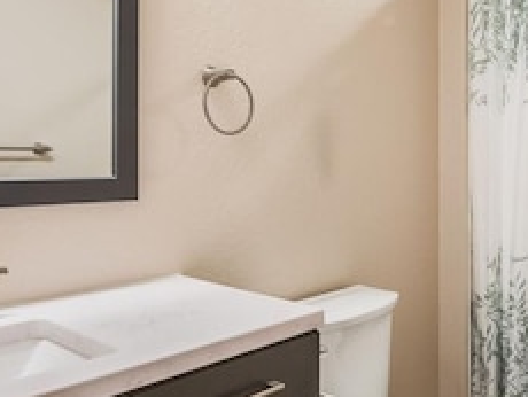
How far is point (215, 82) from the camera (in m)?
1.614
